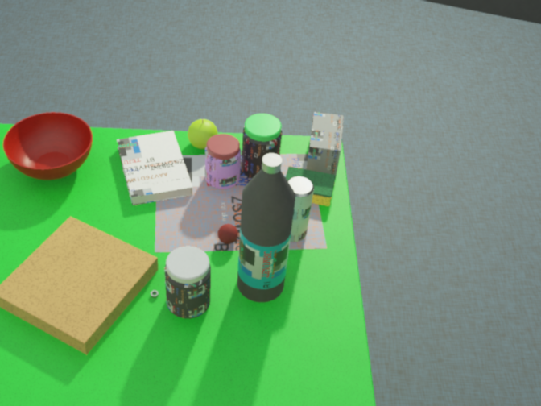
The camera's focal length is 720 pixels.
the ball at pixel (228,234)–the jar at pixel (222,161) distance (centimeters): 16
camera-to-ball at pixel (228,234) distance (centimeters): 137
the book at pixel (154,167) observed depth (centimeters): 151
